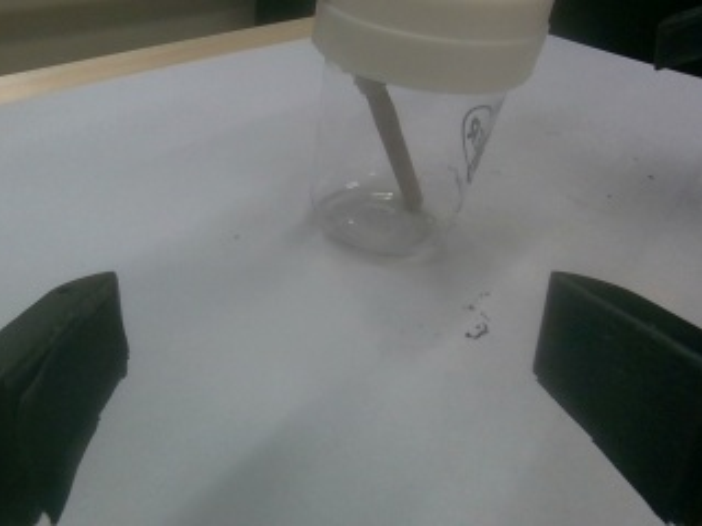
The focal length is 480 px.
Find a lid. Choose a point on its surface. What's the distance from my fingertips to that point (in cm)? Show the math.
Where the fingertips would meet: at (321, 294), depth ≈ 11.4 cm
Lid: at (453, 47), depth ≈ 15.1 cm
Forward = object depth − fingertip depth = 15.1 − 11.4 = 3.7 cm
Right of the fingertips ≈ 4.5 cm
Down from the fingertips ≈ -7.7 cm
Total distance = √(forward² + right² + down²) = √(3.7² + 4.5² + (-7.7)²) = 9.7 cm
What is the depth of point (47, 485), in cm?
6.5
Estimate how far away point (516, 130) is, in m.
0.34
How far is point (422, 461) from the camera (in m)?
0.15
